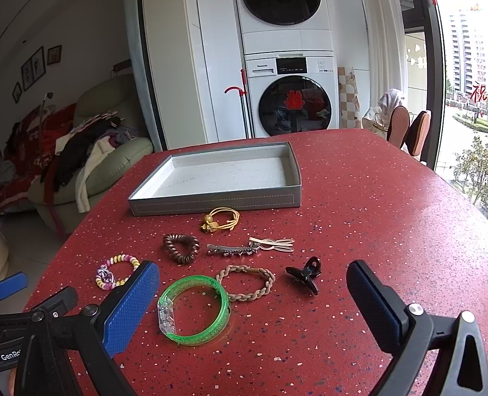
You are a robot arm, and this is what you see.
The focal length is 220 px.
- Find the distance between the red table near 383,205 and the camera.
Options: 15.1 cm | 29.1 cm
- 29.1 cm
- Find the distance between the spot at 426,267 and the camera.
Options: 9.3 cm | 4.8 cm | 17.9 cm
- 17.9 cm
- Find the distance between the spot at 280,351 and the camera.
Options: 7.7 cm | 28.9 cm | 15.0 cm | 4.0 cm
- 15.0 cm
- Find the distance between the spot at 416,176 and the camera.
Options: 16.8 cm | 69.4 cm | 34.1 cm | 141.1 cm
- 34.1 cm
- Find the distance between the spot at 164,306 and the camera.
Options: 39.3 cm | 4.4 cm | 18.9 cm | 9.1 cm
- 18.9 cm
